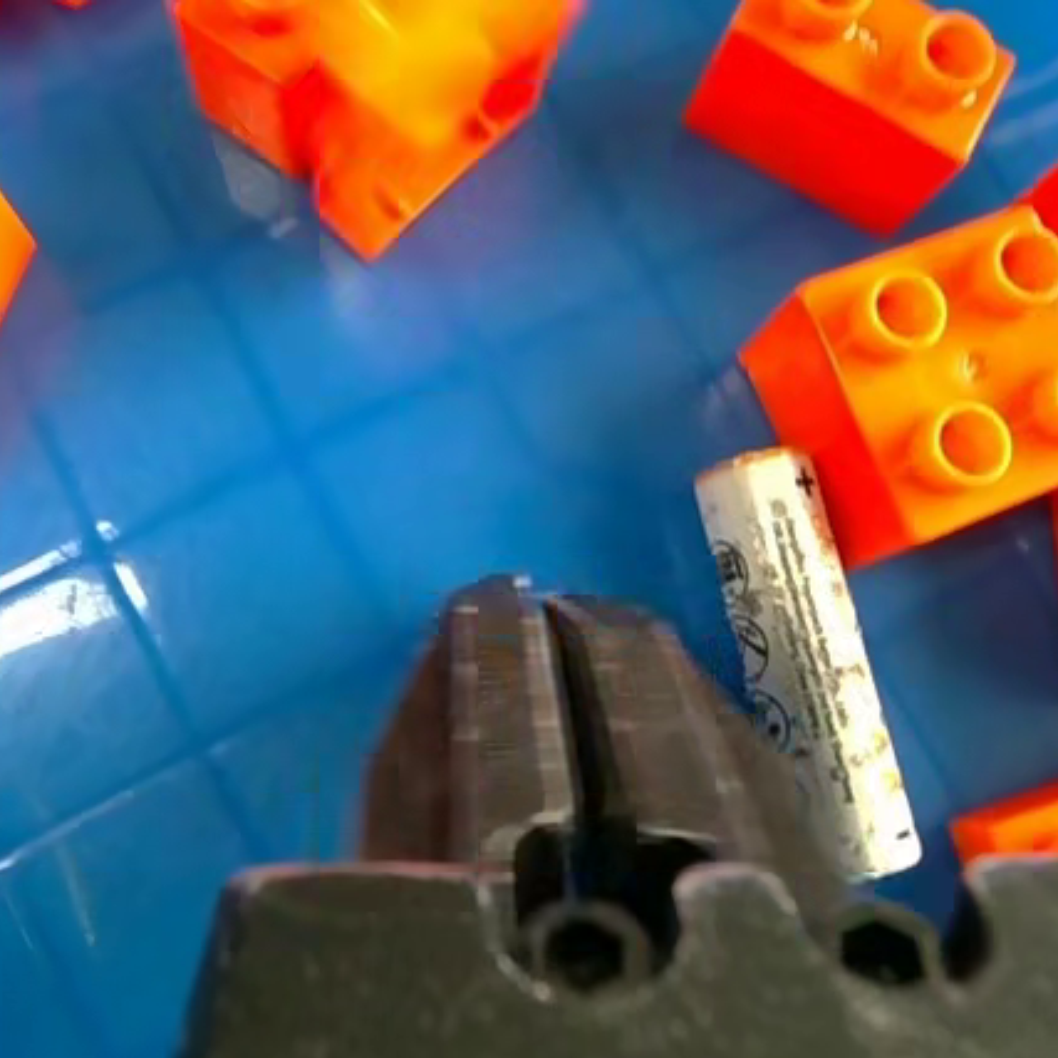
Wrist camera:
> Estimate the physical length of the battery at (806,647) from the picture.
A: 11 cm
B: 7 cm
C: 5 cm
C
> Is the battery at (806,647)'s width under 2.5 cm?
A: No
B: Yes
B
